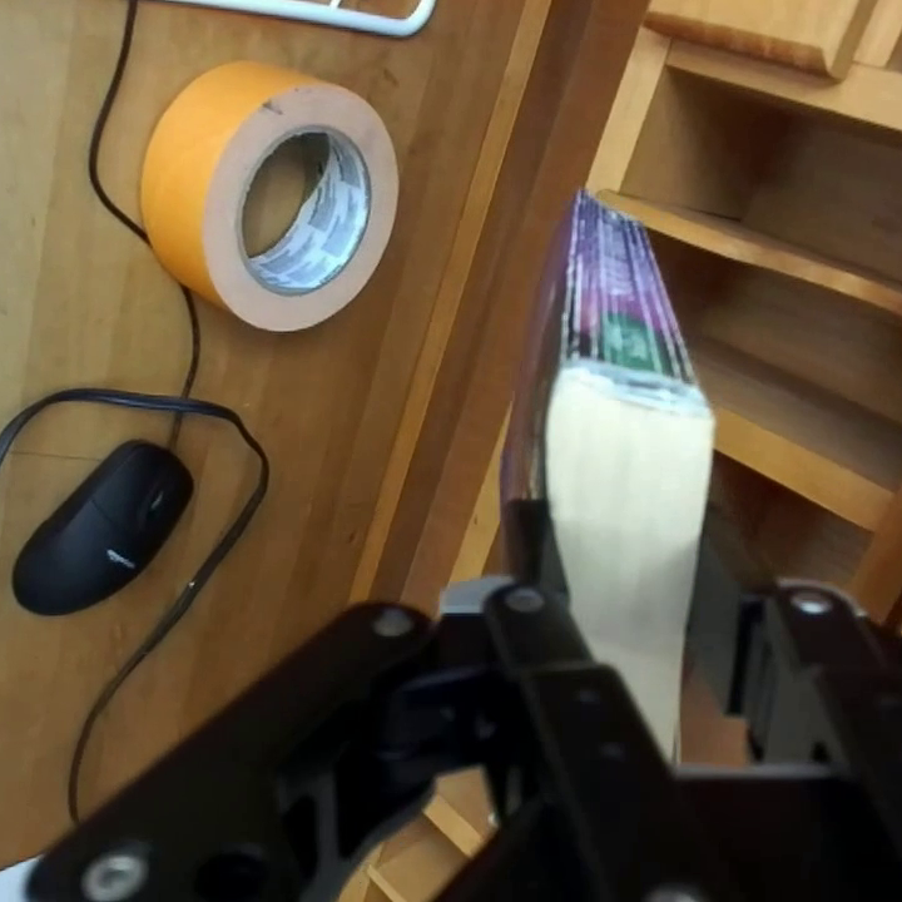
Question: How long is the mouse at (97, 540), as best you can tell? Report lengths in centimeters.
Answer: That's around 10.6 cm.

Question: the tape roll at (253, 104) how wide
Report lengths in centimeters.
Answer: Something like 12.4 cm.

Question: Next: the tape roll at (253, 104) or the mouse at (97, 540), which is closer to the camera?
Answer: The tape roll is closer to the camera.

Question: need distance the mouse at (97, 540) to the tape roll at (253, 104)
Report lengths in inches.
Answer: Somewhere around 8.8 in.

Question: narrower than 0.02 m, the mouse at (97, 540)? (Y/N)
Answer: N

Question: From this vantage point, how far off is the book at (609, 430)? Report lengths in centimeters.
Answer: It's 16.2 cm away.

